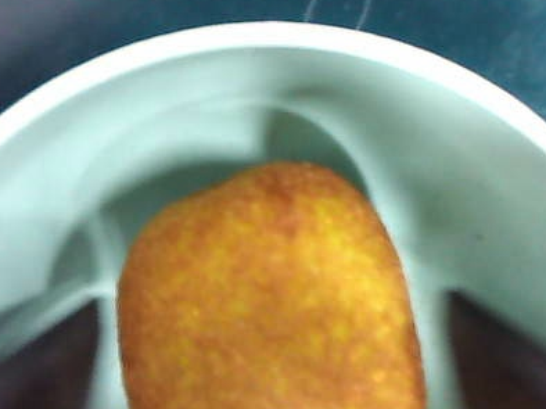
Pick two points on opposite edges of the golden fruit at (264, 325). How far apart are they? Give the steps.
True size ≈ 5.1 cm
Edge pixels: (118, 325), (415, 325)
Size in pixels = 415 - 118 = 297 px
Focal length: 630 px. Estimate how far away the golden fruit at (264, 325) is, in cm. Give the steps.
Distance = focal length * true size / size in pixels = 630 * 5.1 / 297 = 10.8 cm
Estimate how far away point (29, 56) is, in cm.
14.2
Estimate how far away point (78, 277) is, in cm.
13.5
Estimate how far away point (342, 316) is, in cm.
10.3
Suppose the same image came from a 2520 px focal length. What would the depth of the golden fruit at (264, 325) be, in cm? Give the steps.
Distance = focal length * true size / size in pixels = 2520 * 5.1 / 297 = 43.3 cm
